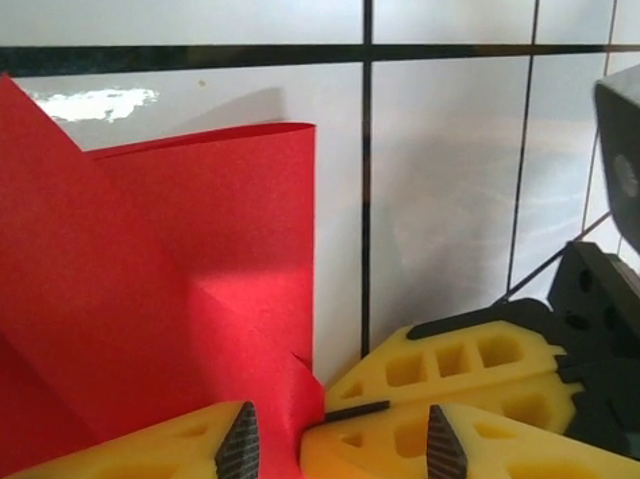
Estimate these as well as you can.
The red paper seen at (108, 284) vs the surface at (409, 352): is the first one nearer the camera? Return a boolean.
True
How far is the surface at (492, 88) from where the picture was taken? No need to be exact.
0.18 metres.
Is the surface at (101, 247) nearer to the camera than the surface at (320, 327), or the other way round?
The surface at (101, 247).
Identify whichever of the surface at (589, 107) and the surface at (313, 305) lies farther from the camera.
The surface at (589, 107).
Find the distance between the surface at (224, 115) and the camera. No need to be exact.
0.10 metres.
